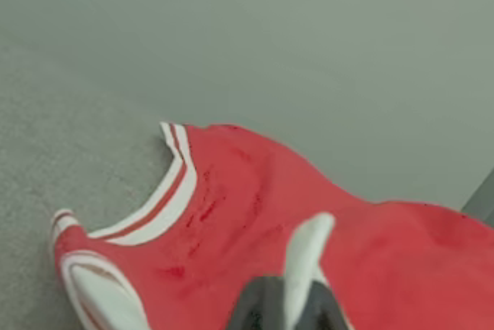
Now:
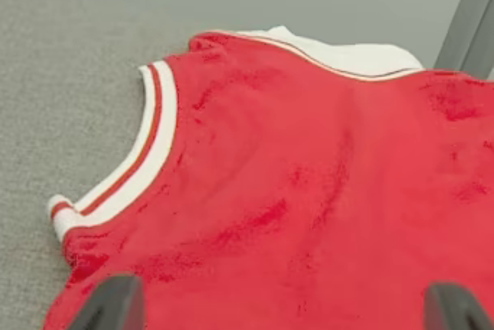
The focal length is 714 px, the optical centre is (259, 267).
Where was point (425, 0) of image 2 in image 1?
[474, 136]
